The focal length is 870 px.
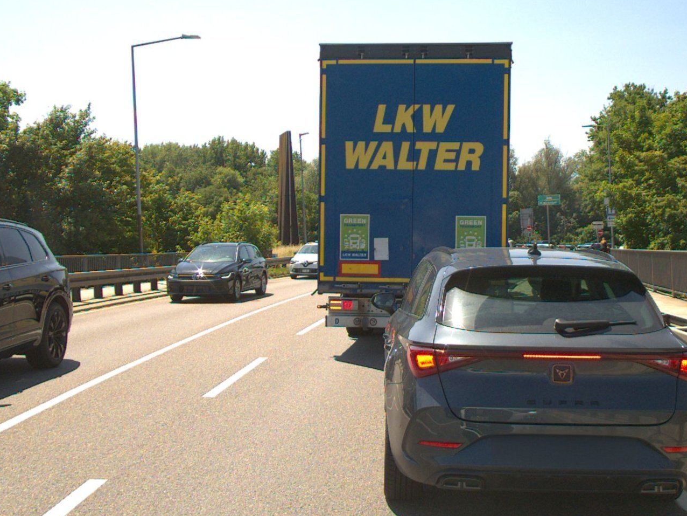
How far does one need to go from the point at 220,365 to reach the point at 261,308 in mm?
9009

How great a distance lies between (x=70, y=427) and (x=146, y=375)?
2823 millimetres

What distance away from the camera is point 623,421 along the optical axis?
13.6ft

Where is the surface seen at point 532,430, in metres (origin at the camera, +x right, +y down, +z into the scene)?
(0.90, 0.78, 4.12)

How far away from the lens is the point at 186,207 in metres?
47.4

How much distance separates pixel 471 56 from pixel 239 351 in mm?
4993

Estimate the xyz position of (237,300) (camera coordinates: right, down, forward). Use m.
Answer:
(-2.74, 1.05, 22.66)

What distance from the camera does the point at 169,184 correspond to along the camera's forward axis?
4811 cm

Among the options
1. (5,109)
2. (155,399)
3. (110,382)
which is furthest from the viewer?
(5,109)

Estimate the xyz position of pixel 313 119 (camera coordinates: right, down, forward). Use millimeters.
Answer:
(-412, -1789, 11762)

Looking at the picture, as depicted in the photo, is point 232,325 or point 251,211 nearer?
point 232,325

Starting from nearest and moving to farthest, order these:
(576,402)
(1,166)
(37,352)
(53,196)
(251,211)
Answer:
(576,402), (37,352), (1,166), (53,196), (251,211)

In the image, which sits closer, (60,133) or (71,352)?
(71,352)

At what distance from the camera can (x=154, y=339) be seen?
1369 cm

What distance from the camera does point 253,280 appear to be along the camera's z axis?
2380 cm

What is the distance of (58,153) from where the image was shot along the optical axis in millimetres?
33378

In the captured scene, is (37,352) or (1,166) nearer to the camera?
(37,352)

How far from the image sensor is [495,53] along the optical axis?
37.2 ft

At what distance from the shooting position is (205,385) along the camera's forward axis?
30.7 feet

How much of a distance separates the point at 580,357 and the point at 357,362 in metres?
7.17

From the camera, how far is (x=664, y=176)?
46227 mm

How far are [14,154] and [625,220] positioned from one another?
3120 cm

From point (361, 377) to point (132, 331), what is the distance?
629cm
